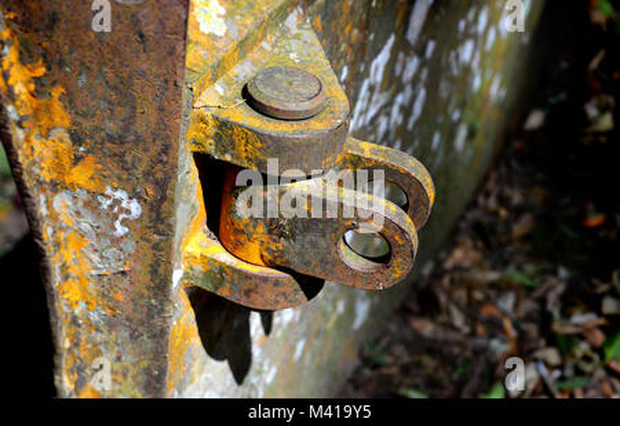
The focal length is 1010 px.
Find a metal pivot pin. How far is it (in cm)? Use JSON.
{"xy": [285, 93], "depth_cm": 83.1}
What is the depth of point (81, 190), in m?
0.85
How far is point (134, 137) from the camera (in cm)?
80.8
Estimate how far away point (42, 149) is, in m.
0.83
